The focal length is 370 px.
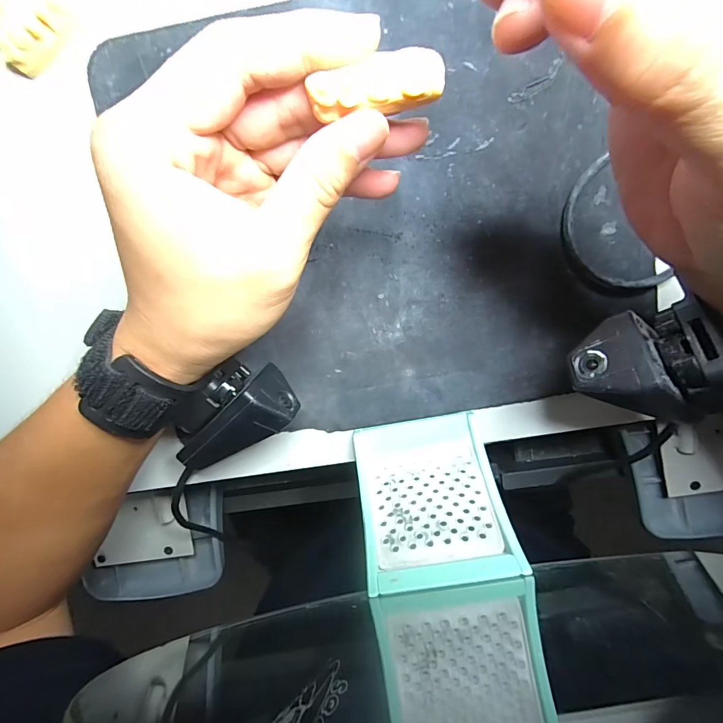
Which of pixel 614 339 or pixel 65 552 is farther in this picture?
pixel 65 552

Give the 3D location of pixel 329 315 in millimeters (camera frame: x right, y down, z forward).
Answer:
(-19, -28, 225)

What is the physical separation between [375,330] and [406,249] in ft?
0.166

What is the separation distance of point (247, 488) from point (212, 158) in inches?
11.91

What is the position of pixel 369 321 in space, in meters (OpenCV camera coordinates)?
(0.005, -0.024, 0.225)

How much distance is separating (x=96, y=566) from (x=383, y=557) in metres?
0.294

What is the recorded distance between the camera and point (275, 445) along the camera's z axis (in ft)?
0.784

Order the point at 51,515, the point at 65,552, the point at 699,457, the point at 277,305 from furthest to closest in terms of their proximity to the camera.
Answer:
1. the point at 699,457
2. the point at 65,552
3. the point at 51,515
4. the point at 277,305

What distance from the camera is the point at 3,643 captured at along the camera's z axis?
207 millimetres

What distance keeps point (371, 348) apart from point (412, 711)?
182mm

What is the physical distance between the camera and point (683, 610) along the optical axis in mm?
264

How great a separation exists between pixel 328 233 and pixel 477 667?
9.35 inches

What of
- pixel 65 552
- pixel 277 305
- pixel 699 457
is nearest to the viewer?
pixel 277 305

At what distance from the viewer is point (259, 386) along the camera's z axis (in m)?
0.185

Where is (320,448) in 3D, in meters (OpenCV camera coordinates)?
(-0.027, 0.056, 0.241)

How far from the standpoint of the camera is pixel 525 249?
0.216 m

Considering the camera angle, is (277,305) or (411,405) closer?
(277,305)

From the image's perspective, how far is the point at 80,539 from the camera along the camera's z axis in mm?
211

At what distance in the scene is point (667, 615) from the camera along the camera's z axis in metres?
0.269

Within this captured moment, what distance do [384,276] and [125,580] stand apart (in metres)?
0.365

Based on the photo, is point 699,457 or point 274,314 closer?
point 274,314

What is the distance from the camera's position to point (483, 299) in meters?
0.222

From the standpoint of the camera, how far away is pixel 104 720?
261mm
